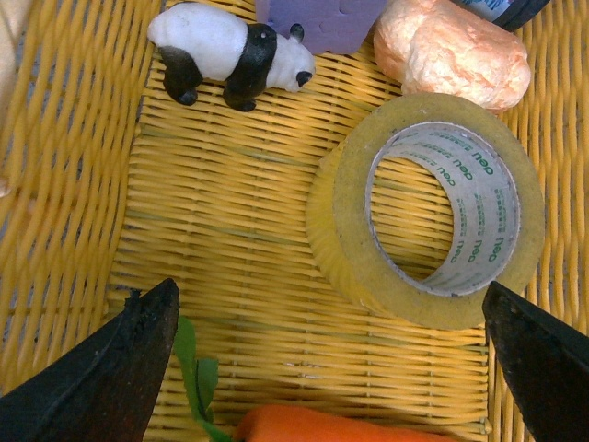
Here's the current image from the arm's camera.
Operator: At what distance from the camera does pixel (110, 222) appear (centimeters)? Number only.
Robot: 17.0
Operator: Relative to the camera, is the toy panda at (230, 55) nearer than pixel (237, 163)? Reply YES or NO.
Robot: YES
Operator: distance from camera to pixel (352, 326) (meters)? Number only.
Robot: 0.199
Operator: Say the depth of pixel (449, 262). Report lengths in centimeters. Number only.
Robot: 20.7
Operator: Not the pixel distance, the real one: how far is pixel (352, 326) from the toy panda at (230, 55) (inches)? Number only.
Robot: 5.8
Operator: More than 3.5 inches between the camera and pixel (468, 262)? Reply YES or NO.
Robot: YES
